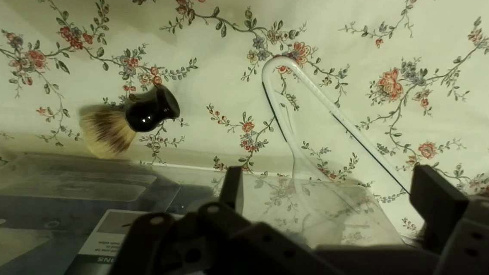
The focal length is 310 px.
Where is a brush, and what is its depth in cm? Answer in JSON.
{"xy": [111, 124], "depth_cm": 34.4}
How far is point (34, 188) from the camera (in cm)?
34.6
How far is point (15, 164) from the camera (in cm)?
38.5
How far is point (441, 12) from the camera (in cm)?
32.5
